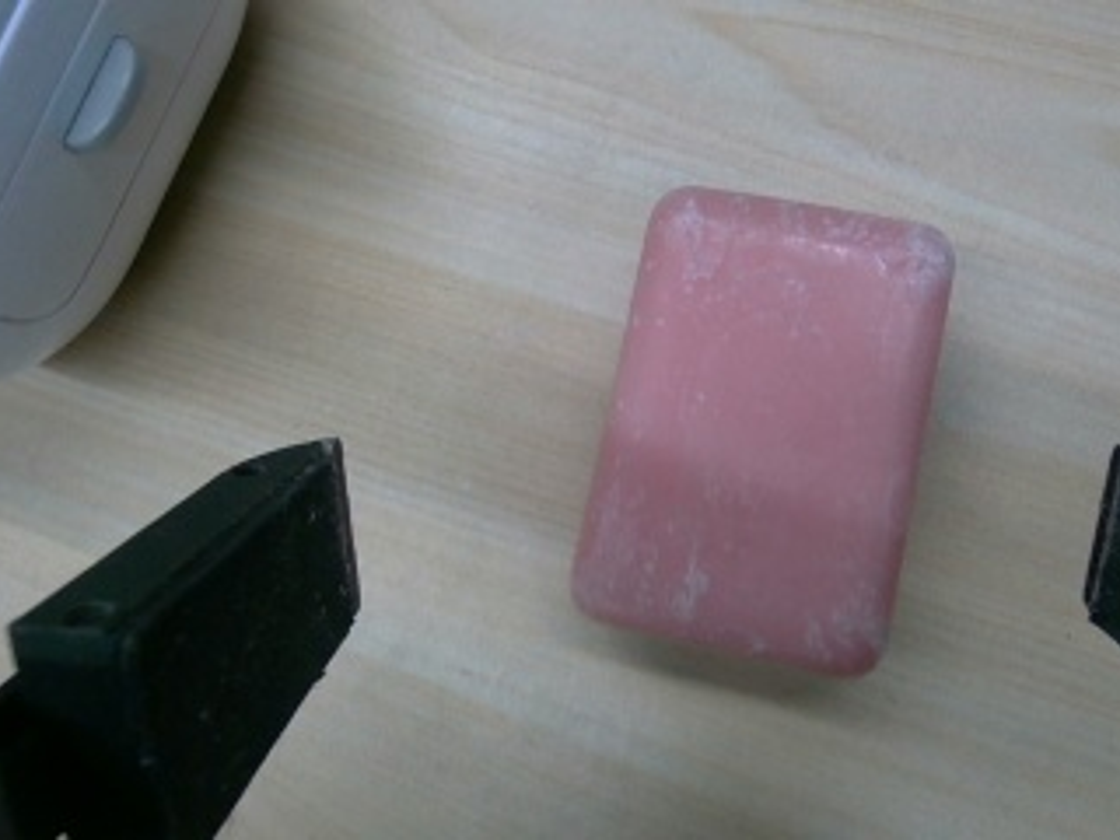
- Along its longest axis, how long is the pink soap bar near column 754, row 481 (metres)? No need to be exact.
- 0.07 metres
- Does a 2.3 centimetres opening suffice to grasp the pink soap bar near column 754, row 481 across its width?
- No
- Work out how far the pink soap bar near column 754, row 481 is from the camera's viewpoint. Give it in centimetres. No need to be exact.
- 12 centimetres
